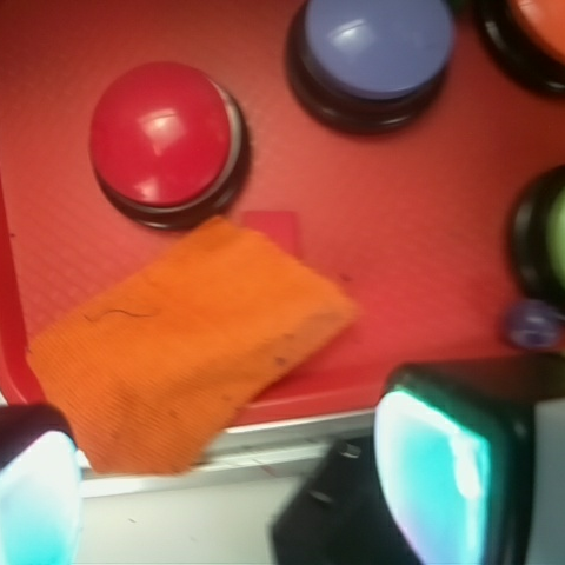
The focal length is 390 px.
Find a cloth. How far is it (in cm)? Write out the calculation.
Location: (190, 341)
Opposite edges: (144, 268), (241, 411)
Size in the image = √((241 - 144)² + (411 - 268)²) = 173 px
Physical size ≈ 9.2 cm
Depth = focal length × physical size / size in the image = 390 × 9.2 / 173 = 20.7 cm
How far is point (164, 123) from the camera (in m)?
0.186
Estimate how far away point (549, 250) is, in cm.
18.2
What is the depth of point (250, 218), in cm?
21.1
